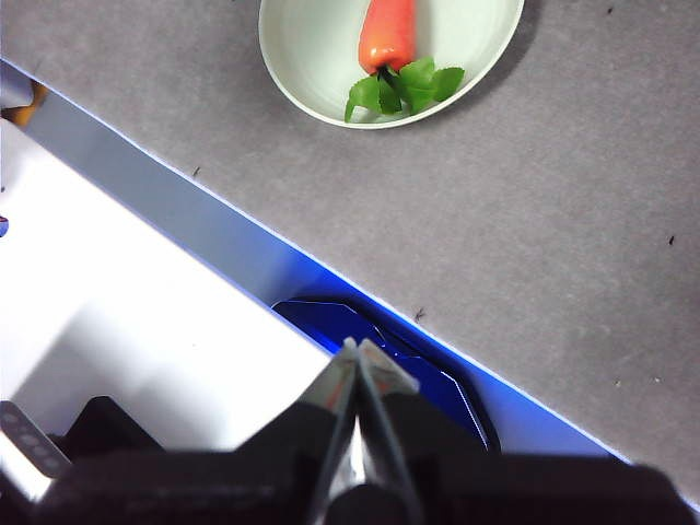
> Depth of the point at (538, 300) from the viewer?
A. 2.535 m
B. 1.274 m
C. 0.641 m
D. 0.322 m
D
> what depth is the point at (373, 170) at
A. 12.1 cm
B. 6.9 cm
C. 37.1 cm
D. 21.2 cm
C
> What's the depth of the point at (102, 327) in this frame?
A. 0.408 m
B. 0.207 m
A
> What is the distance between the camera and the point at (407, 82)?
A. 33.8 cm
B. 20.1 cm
A
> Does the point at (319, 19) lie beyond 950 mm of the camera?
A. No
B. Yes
A
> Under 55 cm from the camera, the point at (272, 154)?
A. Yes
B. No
A
